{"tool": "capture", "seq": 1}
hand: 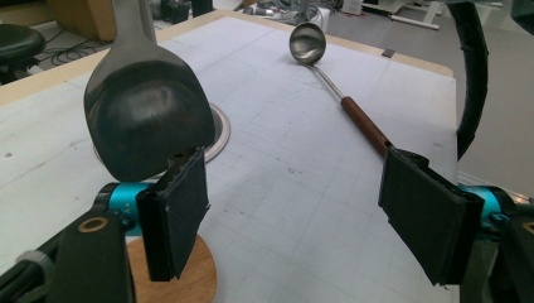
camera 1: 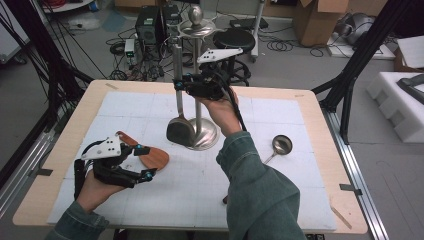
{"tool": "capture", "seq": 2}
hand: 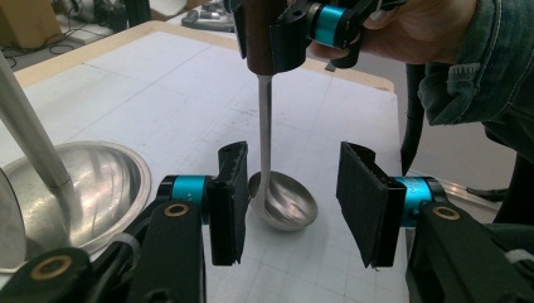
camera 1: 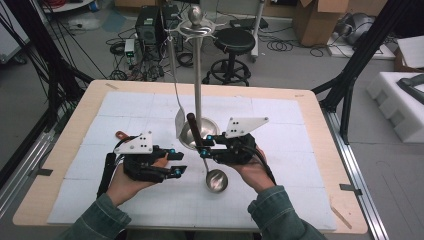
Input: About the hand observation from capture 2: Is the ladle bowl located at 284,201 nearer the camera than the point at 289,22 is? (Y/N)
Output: N
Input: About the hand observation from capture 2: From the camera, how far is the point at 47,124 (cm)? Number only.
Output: 32.2
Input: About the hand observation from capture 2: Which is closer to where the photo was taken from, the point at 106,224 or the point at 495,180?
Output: point at 106,224
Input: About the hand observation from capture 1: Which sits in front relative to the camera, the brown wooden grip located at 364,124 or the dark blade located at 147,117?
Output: dark blade
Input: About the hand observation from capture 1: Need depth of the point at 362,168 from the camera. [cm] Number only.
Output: 29.8
